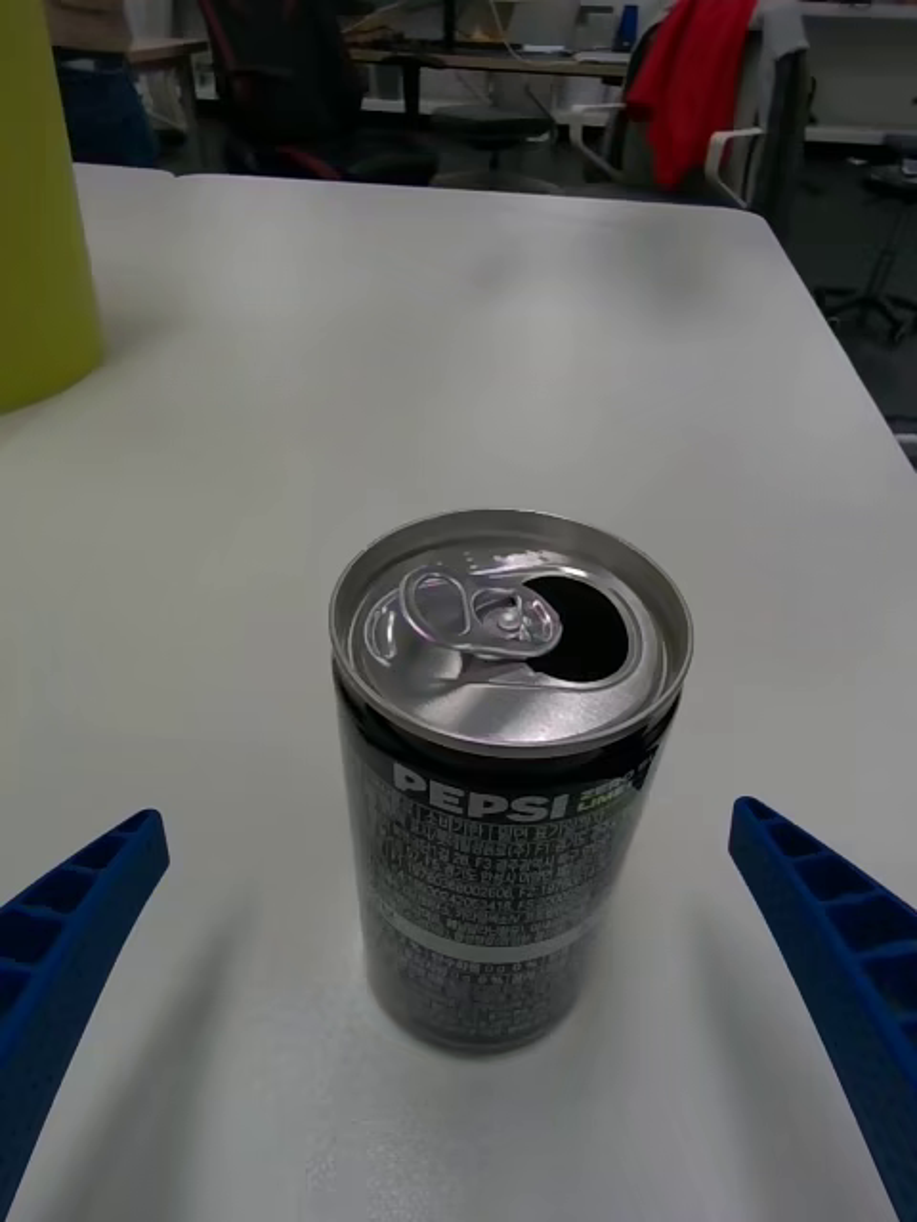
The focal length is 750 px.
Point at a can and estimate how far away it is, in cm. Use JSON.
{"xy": [507, 764], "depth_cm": 9.4}
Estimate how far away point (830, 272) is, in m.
3.244
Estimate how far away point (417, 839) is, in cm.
10.9
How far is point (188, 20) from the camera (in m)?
3.063
